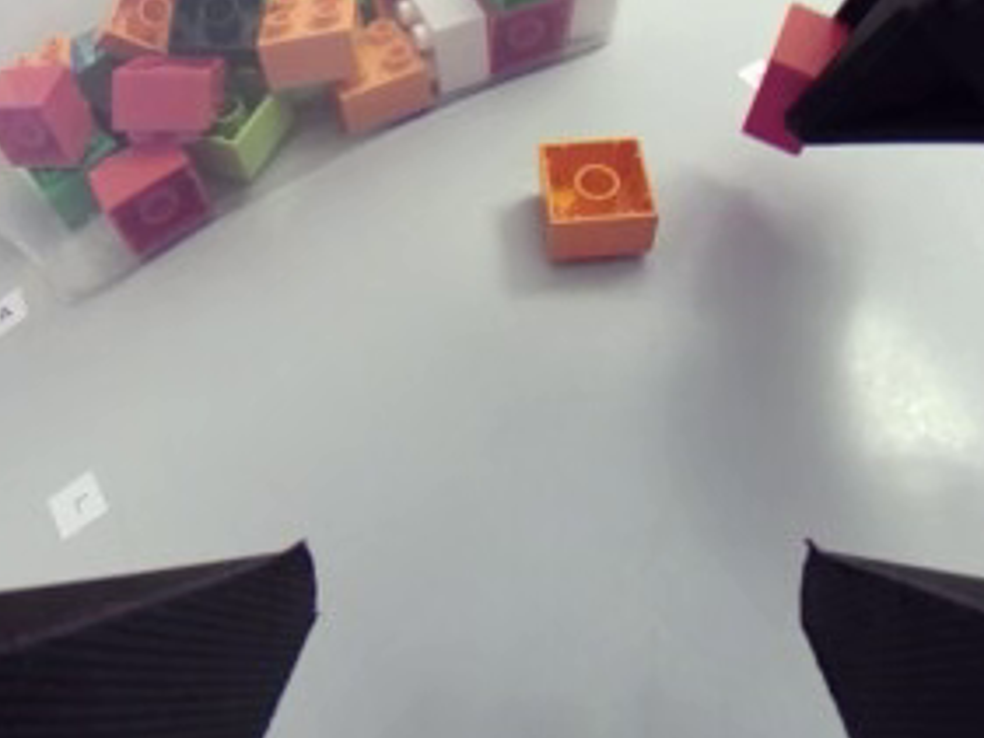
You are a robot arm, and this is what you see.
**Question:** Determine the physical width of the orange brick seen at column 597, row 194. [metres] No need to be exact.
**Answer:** The estimated width of the orange brick seen at column 597, row 194 is 0.03 m.

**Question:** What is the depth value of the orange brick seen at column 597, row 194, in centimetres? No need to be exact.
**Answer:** The camera sees the orange brick seen at column 597, row 194 at a depth of 24 cm.

